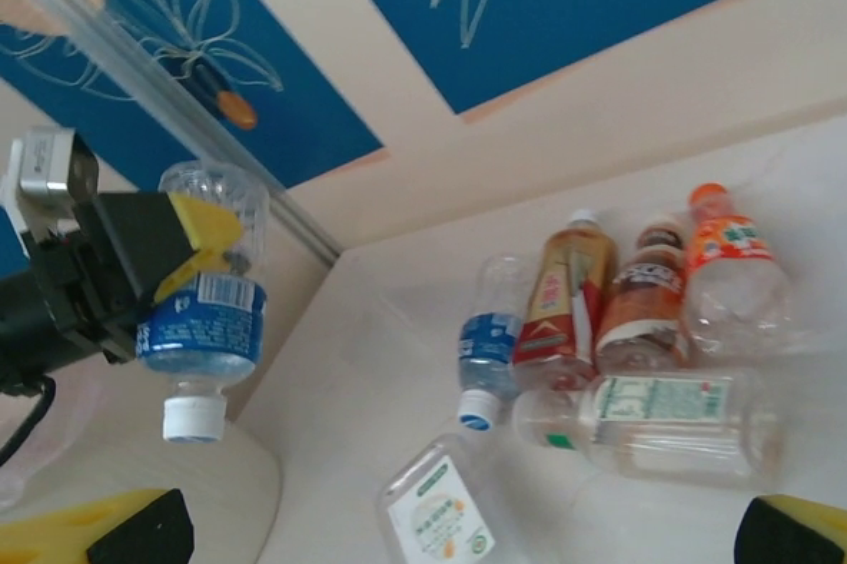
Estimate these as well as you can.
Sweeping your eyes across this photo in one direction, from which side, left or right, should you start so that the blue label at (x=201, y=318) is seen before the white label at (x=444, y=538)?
left
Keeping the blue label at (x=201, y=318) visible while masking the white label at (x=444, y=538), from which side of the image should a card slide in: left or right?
right
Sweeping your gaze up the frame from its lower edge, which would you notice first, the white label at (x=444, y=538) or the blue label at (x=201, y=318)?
the white label
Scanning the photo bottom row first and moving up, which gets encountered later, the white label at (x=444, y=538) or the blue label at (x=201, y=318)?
the blue label
